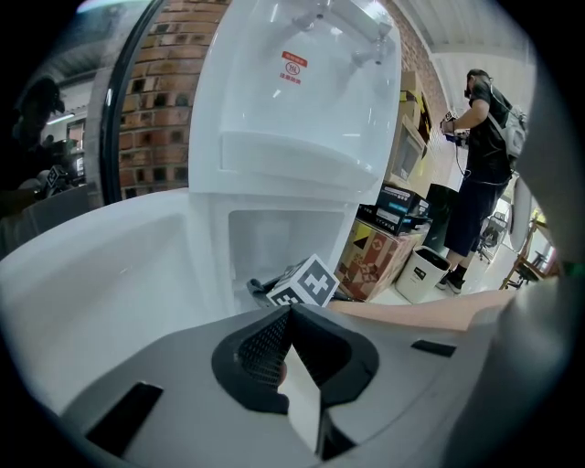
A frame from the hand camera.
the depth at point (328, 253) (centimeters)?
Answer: Close to 33.3 centimeters.
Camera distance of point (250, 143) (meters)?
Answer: Roughly 0.101 meters from the viewpoint.
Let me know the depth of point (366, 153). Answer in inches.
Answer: The depth is 7.8 inches.
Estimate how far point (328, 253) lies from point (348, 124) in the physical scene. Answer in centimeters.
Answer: They're about 27.2 centimeters apart.
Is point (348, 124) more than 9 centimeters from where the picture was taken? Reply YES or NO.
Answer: YES
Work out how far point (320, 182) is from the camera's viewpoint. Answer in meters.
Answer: Close to 0.152 meters.
